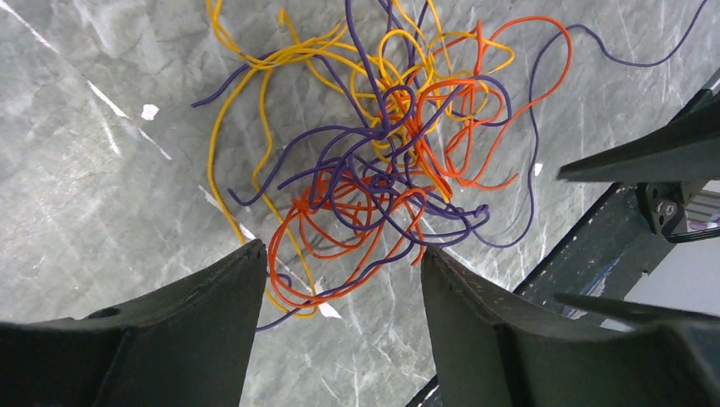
> Work out how far the spot at pixel [655, 235] is from the camera's viewpoint.
about 346 mm
> Work out how far the spot at pixel [348, 224] is from the camera's viewpoint.
about 200 mm
> Work out how far the spot at pixel [317, 340] is from the camera's viewpoint.
about 223 mm
> Work out how far the spot at pixel [587, 278] is from the camera's viewpoint.
about 326 mm
> Work out how far the spot at pixel [652, 80] is from the camera's viewpoint.
about 293 mm
> Work out how far the spot at pixel [115, 218] is from the camera's viewpoint.
about 161 mm
